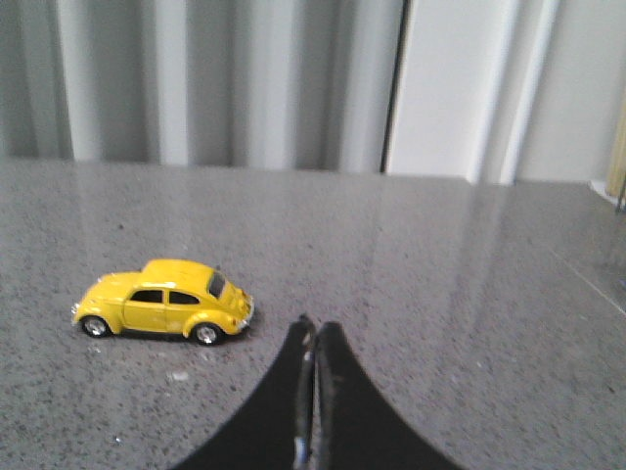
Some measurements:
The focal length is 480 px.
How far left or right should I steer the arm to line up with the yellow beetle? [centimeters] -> Lining my fingers up with the yellow beetle takes a sideways move of 8.4 centimetres to the left.
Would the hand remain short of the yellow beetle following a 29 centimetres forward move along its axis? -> no
